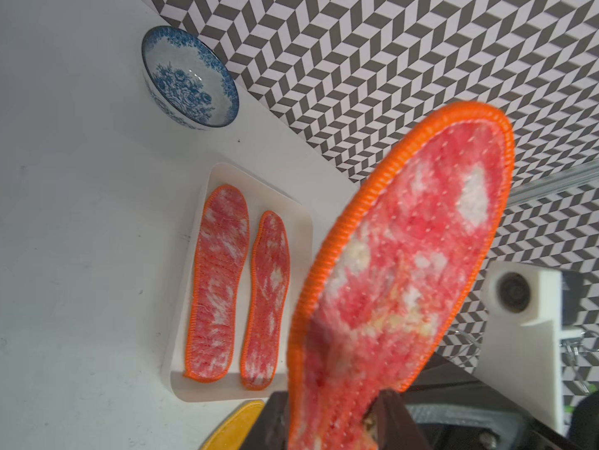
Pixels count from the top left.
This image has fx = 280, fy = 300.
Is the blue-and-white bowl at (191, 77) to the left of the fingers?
Yep.
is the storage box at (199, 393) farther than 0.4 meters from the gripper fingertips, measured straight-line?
Nope.
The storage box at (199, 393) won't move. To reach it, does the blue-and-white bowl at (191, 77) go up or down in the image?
Down.
